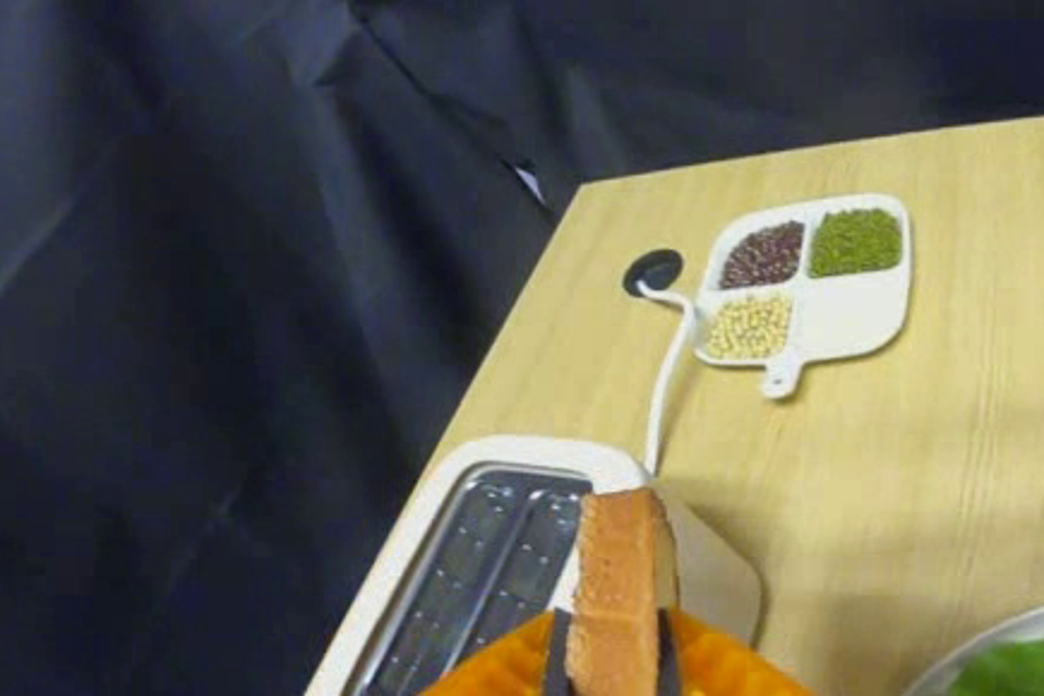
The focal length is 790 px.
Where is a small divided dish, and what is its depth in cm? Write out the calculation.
Pixel: (790, 320)
Endpoints: (701, 317), (911, 278)
Size in the image = sqrt((911 - 701)^2 + (317 - 278)^2) = 214 px
Actual size: about 15.8 cm
Depth = focal length * actual size / size in the image = 790 * 15.8 / 214 = 58.3 cm
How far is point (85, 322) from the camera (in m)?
0.732
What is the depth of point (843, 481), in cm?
44.4
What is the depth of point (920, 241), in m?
0.556
